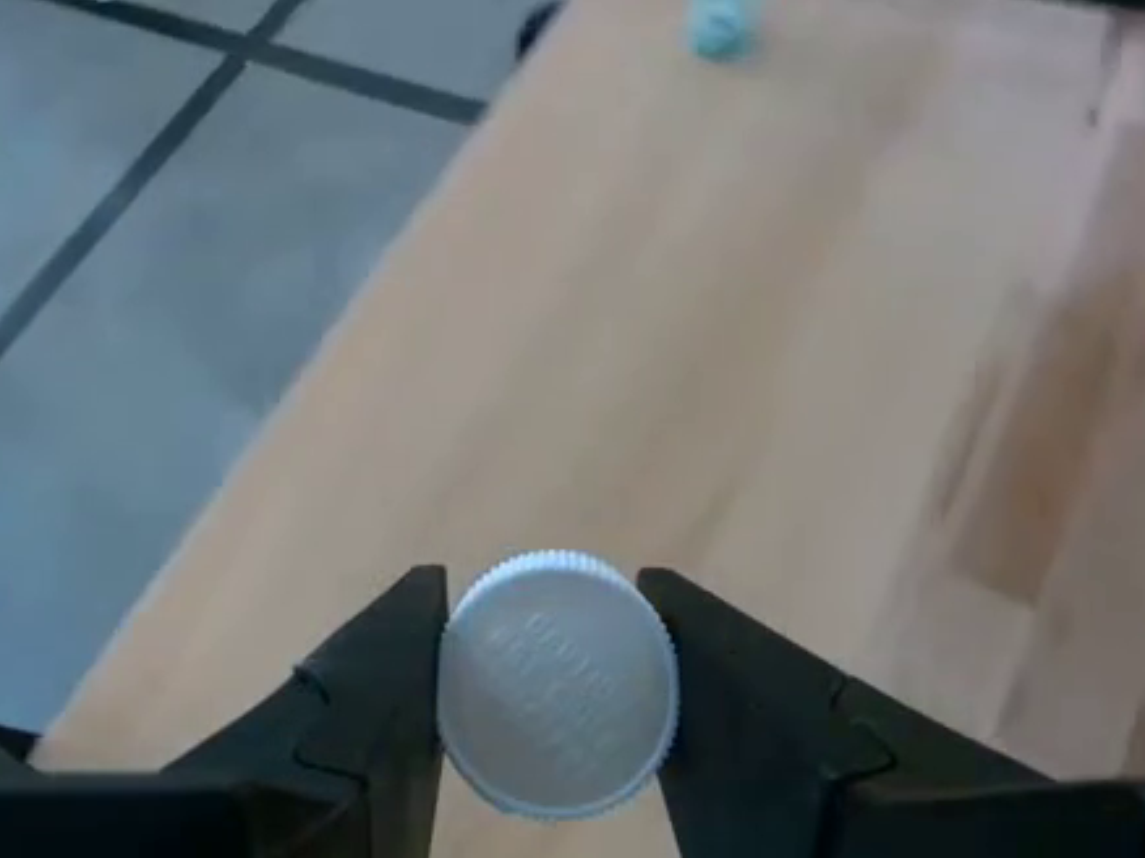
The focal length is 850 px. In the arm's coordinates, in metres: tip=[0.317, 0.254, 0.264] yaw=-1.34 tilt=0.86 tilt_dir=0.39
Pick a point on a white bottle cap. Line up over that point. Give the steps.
White bottle cap: pixel (558, 660)
Going straight down, the gripper lands at: (557, 610)
Offset right in the image ≈ 0.002 m
Offset up in the image ≈ -0.011 m
Image right, in the arm's axes = (cos(yaw), sin(yaw)) = (cos(-1.34), sin(-1.34)) = (0.229, -0.973)
Image up, in the arm's axes = (-sin(yaw), cos(yaw)) = (0.973, 0.229)
Move = offset right × image right + offset up × image up = 0.002 × (0.229, -0.973) + (-0.011) × (0.973, 0.229) = (-0.010, -0.004) m
Goal = tip + move = (0.317, 0.254) + (-0.010, -0.004) = (0.307, 0.250) m
Length of the move = √((-0.010)² + (-0.004)²) = 0.011 m
Lined up before moving (within 0.02 m)? 0.011 < 0.02, so yes
